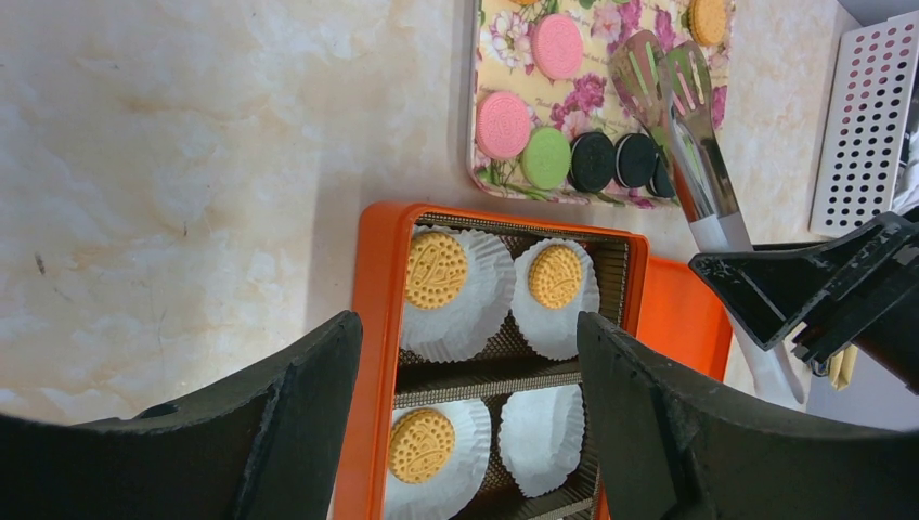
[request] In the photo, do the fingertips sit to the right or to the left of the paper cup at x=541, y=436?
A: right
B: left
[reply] B
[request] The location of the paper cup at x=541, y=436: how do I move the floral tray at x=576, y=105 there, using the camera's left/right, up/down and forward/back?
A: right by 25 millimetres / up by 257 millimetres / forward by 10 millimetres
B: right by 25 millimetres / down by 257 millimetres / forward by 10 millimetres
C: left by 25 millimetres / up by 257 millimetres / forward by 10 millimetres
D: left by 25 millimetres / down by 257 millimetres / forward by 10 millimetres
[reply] D
